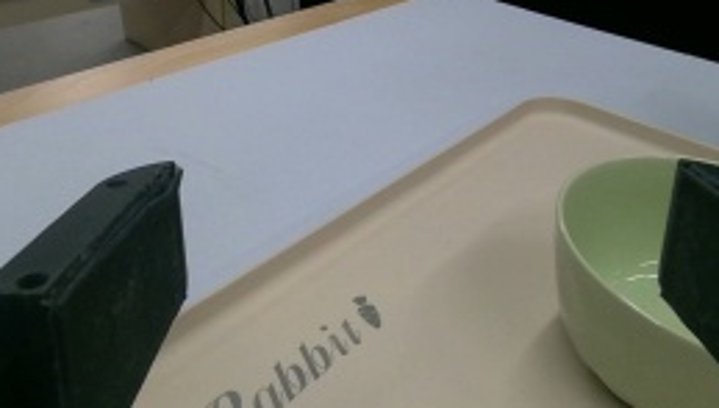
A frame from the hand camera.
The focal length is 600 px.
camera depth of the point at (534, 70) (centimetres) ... 50.1
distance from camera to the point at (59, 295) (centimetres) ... 6.2
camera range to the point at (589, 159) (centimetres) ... 38.0
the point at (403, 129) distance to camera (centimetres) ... 40.5
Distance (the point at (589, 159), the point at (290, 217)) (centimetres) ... 19.6
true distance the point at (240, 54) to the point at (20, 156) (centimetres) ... 20.2
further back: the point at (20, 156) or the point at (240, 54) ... point at (240, 54)
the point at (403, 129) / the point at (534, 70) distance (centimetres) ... 16.3
